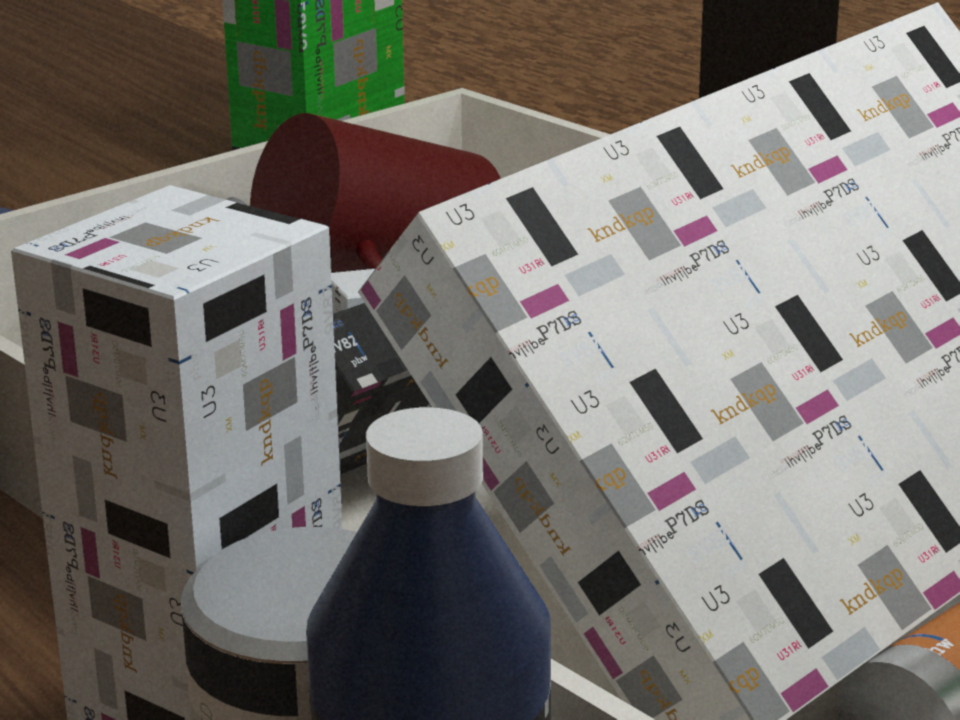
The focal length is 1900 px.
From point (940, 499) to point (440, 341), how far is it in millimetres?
192

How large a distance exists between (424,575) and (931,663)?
0.735 ft

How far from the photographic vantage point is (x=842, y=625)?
2.123 ft

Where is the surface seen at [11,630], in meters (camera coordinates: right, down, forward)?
(-0.186, 0.107, 0.755)

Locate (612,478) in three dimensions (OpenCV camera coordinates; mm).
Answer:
(44, 39, 634)

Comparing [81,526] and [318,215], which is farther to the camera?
[318,215]

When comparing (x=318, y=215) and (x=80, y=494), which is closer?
(x=80, y=494)

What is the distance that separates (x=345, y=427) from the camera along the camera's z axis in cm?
81.1

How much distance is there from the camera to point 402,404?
2.725 feet

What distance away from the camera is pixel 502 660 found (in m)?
0.49

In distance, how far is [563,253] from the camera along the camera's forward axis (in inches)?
26.38

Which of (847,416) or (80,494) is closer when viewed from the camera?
(80,494)

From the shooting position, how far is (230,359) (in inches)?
22.99

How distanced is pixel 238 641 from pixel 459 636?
9.2 centimetres

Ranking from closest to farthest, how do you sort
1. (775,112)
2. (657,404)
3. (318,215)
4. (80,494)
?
(80,494) → (657,404) → (775,112) → (318,215)

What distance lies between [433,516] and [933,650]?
0.23m

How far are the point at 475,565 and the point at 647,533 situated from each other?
149 millimetres

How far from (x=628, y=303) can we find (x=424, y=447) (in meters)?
0.20

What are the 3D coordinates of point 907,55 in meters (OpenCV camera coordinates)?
(0.180, -0.128, 0.803)

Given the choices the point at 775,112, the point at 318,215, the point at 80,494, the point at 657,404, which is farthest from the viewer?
the point at 318,215

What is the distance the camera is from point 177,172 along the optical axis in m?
1.03

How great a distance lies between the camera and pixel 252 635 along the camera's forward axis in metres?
0.55

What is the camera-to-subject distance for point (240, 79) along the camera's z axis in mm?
1175
